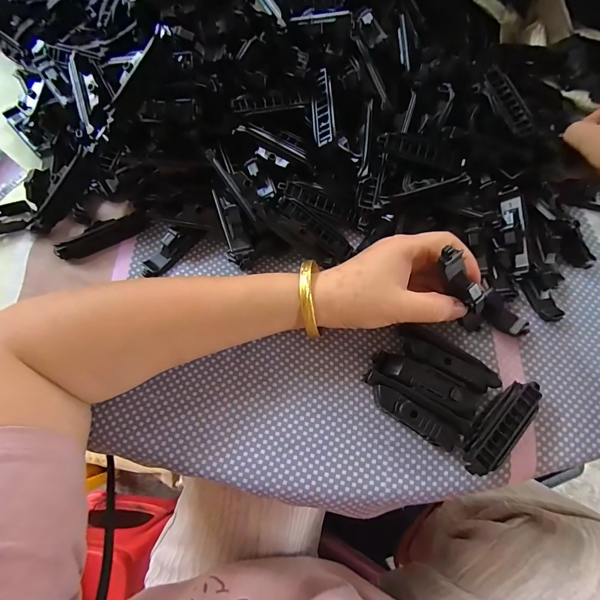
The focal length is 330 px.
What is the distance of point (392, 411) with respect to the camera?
9.02 inches

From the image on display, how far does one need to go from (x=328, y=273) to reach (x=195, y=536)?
0.878ft

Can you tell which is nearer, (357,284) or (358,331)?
(357,284)

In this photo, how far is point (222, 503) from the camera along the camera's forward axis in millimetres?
275

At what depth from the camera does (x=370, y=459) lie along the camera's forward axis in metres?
0.236

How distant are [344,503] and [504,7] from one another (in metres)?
0.497

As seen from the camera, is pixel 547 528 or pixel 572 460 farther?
pixel 547 528

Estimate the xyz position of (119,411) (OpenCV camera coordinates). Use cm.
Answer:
(-13.4, 8.3, 24.5)

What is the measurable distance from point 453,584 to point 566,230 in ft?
1.122

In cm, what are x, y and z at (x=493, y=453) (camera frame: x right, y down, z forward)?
(12.7, 10.2, 21.8)

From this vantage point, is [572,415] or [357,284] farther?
[572,415]

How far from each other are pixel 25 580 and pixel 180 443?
0.330 feet

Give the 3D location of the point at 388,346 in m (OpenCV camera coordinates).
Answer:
(0.071, 0.037, 0.265)

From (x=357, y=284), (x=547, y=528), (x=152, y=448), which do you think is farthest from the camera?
(x=547, y=528)

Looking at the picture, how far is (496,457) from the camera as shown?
8.51 inches

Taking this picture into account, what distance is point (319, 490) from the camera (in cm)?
23.0

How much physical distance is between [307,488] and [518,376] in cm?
18.2

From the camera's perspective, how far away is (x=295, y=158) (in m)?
0.288

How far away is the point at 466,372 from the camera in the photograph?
0.238 m

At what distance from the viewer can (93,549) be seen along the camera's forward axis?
650mm

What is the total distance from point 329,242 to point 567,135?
0.740 ft

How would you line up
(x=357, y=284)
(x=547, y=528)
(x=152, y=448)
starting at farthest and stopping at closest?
(x=547, y=528) → (x=152, y=448) → (x=357, y=284)

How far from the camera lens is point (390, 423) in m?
0.245
